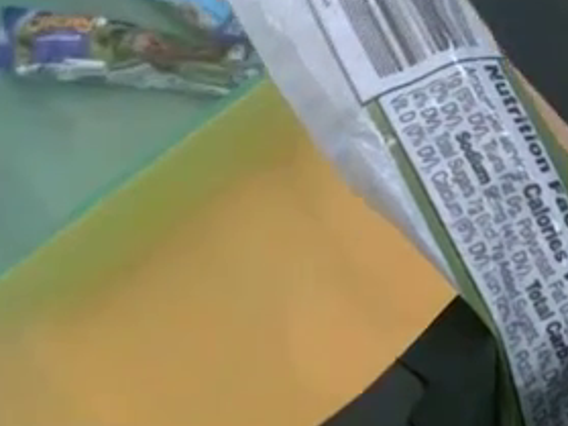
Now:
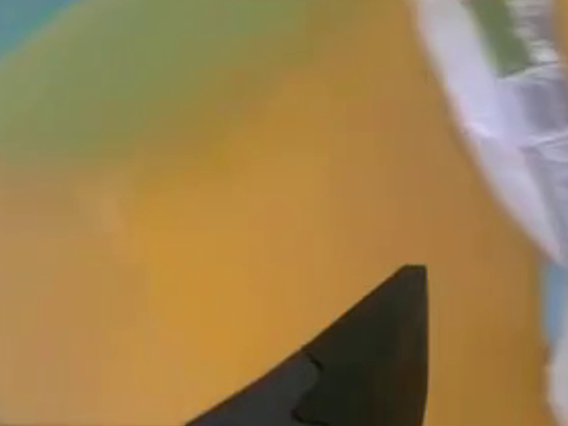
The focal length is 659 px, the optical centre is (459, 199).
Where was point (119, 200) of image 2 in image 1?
[34, 327]
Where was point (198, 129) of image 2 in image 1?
[88, 277]
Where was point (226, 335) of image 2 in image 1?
[116, 405]
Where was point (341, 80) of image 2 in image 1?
[182, 241]
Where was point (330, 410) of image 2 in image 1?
on the gripper
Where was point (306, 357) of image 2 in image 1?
on the gripper
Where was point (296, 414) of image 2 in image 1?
on the gripper
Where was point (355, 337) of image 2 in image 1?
on the gripper
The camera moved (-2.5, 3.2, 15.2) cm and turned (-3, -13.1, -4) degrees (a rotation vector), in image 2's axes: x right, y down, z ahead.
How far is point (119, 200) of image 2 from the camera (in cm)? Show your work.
Same point in image 1: (34, 327)
Lens distortion: small
Without the rotation = (34, 327) rotated by (3, 13.1, 4) degrees = (219, 258)
Parallax in x = 219 − 119 = 100 px
Pixels from centre = 219 − 459 = -240 px
Depth = (focal length × move right − pixels from centre × move ahead) ÷ parallax = (659 × (-2.5) − (-240) × 15.2) ÷ 100 = (-1647.5 − (-3648)) ÷ 100 = 2000.5 ÷ 100 = 20.0 cm
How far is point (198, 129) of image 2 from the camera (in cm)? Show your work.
Same point in image 1: (88, 277)
Lens distortion: small
Without the rotation = (88, 277) rotated by (3, 13.1, 4) degrees = (265, 218)
Parallax in y = 218 − 129 = 89 px
Pixels from centre = 218 − 199 = 19 px
Depth = (focal length × move down − pixels from centre × move ahead) ÷ parallax = (659 × 3.2 − 19 × 15.2) ÷ 89 = (2108.8 − 288.8) ÷ 89 = 1820 ÷ 89 = 20.4 cm
